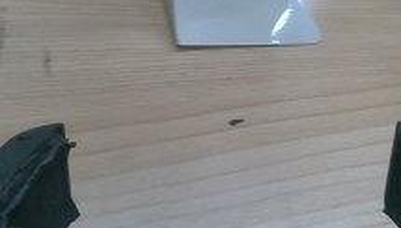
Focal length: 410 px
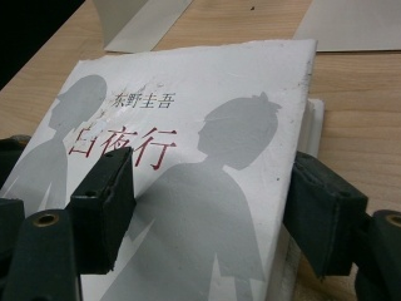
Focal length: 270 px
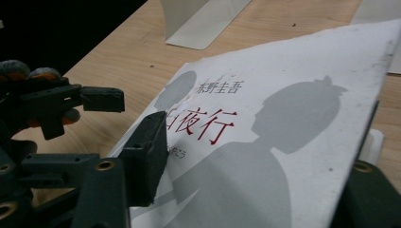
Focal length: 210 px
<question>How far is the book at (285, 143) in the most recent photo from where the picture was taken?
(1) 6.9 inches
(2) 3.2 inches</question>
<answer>(2)</answer>
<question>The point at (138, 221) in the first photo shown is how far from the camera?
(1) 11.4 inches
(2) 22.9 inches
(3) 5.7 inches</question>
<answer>(3)</answer>
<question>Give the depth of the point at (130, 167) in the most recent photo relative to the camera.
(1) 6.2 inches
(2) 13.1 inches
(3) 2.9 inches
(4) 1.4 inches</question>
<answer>(3)</answer>
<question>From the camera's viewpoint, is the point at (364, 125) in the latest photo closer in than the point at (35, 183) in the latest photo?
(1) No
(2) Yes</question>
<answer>(2)</answer>
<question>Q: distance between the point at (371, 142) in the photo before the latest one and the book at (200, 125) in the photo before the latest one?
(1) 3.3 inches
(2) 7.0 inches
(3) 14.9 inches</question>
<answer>(1)</answer>
